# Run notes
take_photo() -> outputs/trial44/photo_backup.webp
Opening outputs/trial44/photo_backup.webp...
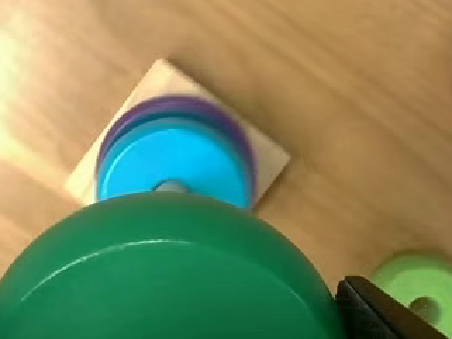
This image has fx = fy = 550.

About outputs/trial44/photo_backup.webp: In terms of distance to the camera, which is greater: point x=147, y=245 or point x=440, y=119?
point x=440, y=119
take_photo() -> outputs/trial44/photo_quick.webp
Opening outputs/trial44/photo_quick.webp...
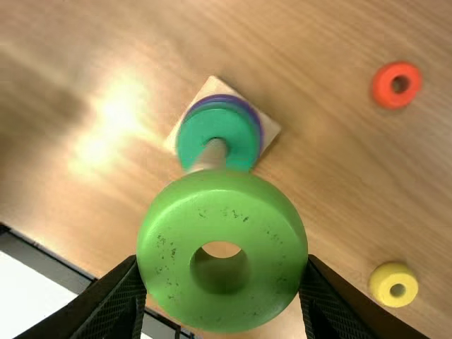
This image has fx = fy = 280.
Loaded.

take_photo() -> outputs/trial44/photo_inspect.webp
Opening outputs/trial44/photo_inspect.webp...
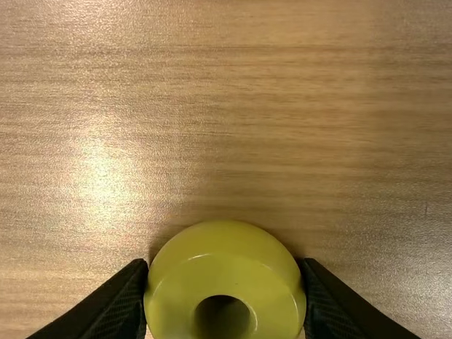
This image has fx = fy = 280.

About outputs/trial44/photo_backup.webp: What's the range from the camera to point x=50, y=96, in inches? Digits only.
11.3
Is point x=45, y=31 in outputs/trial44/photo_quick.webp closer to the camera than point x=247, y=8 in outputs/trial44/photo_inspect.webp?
no
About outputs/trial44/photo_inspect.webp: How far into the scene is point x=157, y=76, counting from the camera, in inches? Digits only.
3.3
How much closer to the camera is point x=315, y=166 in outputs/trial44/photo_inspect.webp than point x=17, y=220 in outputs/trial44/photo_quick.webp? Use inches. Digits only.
8.9
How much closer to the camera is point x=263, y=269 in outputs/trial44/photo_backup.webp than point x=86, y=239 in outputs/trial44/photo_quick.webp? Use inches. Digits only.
9.4
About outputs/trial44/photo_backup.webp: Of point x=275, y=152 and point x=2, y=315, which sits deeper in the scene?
point x=275, y=152
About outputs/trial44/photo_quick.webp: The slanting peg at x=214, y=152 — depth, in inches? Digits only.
6.7
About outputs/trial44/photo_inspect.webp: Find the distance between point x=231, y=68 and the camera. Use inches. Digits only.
3.2
